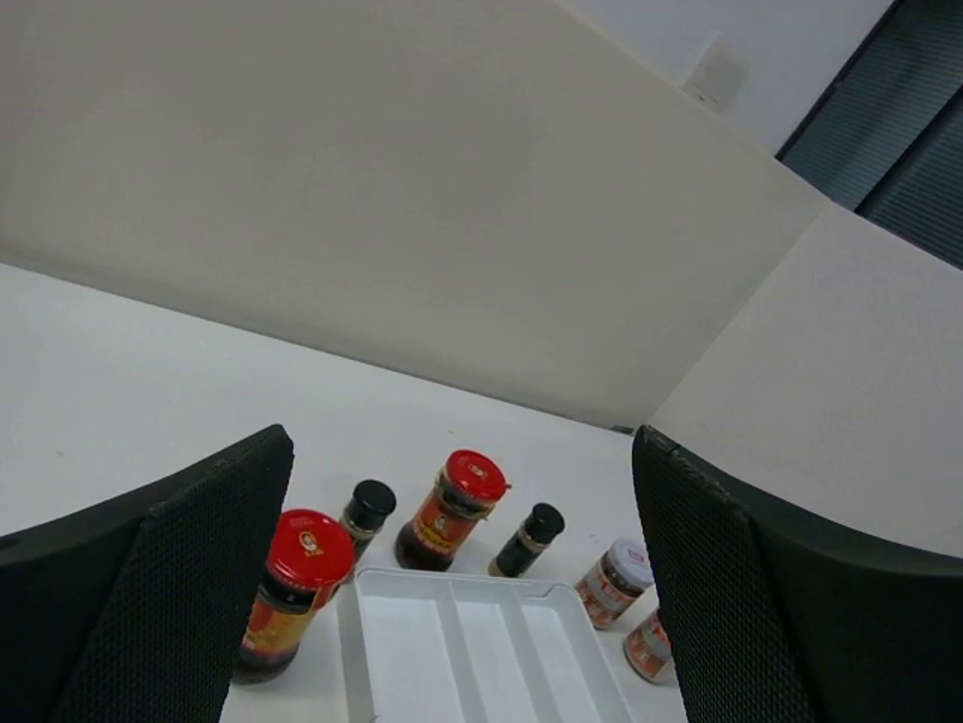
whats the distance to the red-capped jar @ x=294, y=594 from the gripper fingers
0.301 meters
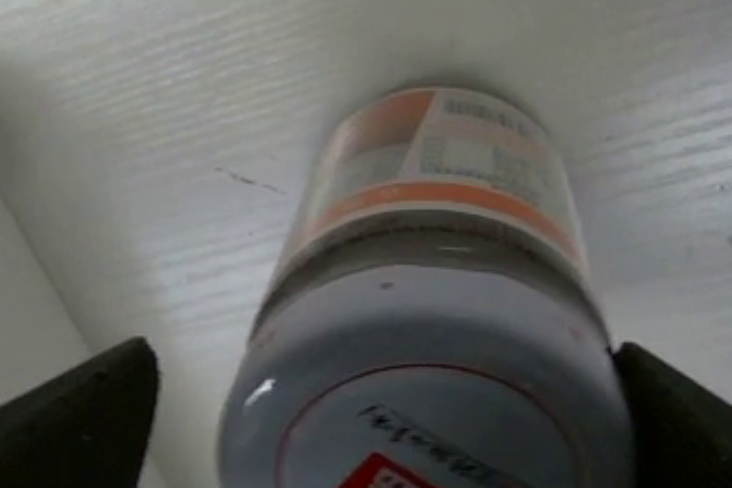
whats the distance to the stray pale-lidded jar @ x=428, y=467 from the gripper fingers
0.036 meters
